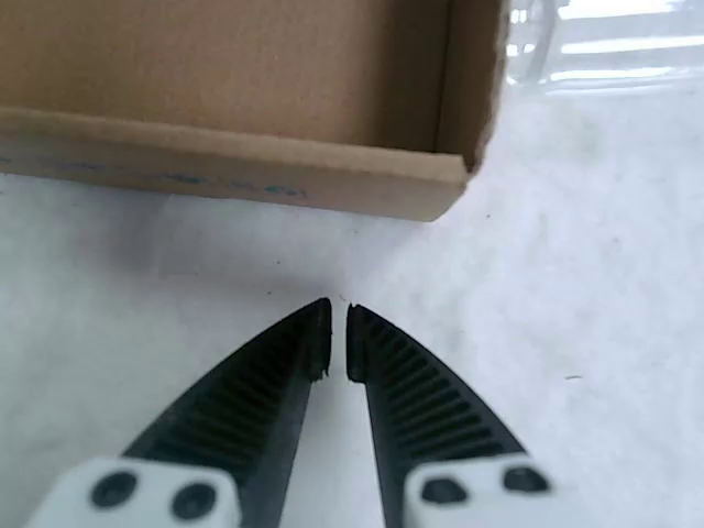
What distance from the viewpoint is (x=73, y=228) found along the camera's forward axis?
168 millimetres

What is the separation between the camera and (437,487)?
7.7 cm

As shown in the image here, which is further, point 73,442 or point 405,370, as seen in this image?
point 73,442

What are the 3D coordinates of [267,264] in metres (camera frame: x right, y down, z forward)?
(-0.031, 0.000, 0.166)

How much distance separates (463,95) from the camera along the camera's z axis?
0.145 meters

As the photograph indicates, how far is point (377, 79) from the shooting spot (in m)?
0.175

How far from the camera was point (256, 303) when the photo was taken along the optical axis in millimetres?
165

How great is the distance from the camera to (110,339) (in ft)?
0.538

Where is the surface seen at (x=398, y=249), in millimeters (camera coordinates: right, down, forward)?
(13, -5, 167)

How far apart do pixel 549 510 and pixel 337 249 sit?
0.109 meters

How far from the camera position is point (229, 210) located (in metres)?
0.169

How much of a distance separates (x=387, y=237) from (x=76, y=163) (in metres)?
0.094

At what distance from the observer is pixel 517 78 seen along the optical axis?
17.2 centimetres

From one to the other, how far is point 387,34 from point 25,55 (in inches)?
5.07

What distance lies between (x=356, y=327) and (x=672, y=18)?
0.150 meters

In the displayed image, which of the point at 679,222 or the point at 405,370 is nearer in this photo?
the point at 405,370

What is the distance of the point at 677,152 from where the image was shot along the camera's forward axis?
0.561 feet

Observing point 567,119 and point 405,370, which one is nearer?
point 405,370

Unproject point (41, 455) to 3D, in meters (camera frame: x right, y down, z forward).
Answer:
(-0.103, 0.062, 0.160)

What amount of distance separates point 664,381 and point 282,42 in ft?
0.568

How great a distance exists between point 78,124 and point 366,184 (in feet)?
0.216
